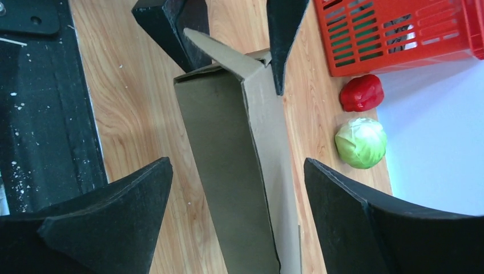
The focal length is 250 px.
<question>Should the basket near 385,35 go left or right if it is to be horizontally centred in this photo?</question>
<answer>Left.</answer>
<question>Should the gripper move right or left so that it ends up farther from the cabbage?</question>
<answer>Left.</answer>
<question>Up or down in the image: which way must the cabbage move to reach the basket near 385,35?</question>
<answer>Up.</answer>
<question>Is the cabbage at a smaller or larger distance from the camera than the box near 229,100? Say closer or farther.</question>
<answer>Farther.</answer>
